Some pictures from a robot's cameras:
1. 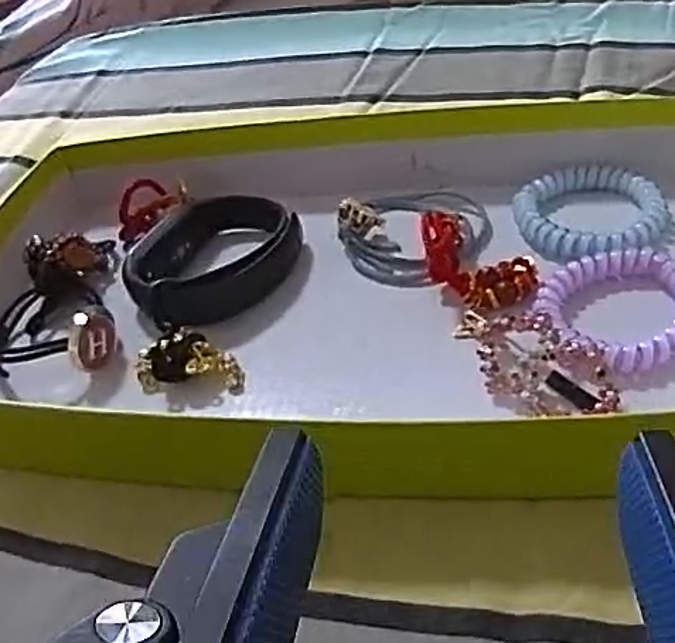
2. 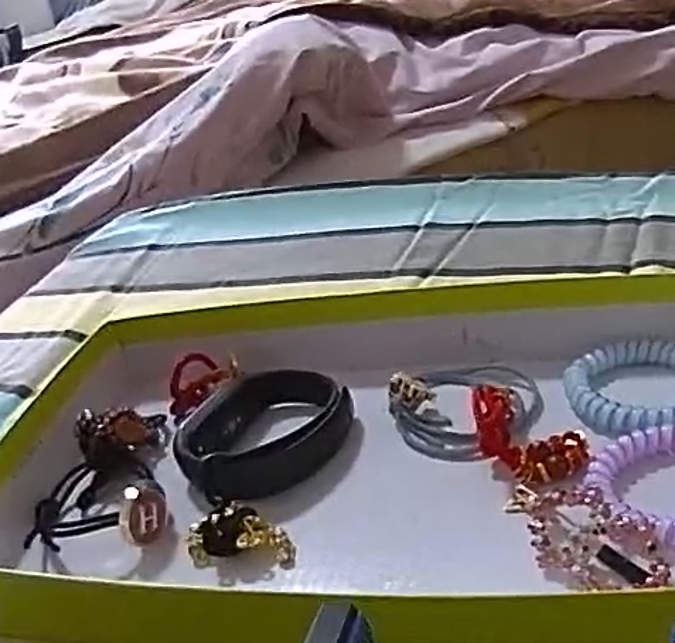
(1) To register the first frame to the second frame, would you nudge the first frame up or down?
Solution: down
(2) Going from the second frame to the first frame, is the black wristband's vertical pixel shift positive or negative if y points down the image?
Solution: negative
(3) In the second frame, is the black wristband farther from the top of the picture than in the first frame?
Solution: yes
